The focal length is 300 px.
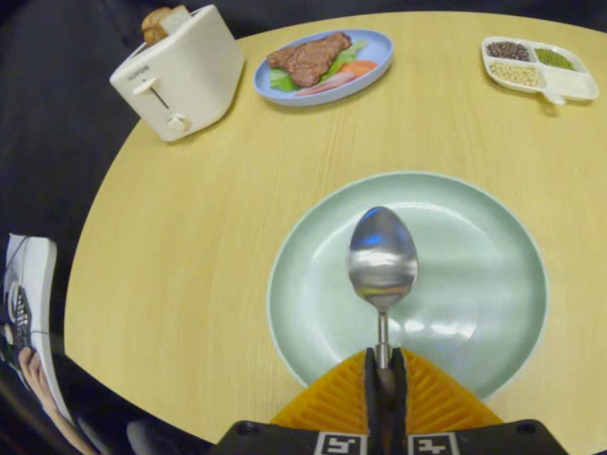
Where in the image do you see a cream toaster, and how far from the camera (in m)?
[178, 78], 0.300 m

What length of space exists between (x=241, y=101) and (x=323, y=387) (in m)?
0.431

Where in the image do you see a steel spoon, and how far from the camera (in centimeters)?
(383, 257), 15.9 centimeters

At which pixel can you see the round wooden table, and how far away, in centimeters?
[205, 251], 30.0 centimeters

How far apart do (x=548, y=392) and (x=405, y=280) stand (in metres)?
0.162

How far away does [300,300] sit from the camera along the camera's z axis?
0.231 metres

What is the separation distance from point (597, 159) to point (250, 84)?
0.490m

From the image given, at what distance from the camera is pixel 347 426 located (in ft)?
0.251

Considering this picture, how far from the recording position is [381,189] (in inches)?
9.53

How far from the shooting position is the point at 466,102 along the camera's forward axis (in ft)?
0.932

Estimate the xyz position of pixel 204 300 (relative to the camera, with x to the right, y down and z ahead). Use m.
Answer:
(-0.100, 0.077, 0.274)

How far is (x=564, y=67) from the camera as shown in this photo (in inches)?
9.50

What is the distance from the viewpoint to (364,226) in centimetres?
17.3

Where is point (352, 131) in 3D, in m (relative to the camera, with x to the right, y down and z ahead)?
(0.049, -0.120, 0.313)

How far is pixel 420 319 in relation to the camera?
19.9cm

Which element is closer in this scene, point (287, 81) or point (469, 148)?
point (469, 148)

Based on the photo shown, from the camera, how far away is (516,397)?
14.6 centimetres

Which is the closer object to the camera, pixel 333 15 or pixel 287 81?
pixel 287 81

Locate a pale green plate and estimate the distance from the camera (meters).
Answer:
(484, 251), 0.199 meters

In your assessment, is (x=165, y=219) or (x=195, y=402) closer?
(x=195, y=402)

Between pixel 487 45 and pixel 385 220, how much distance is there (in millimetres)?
398
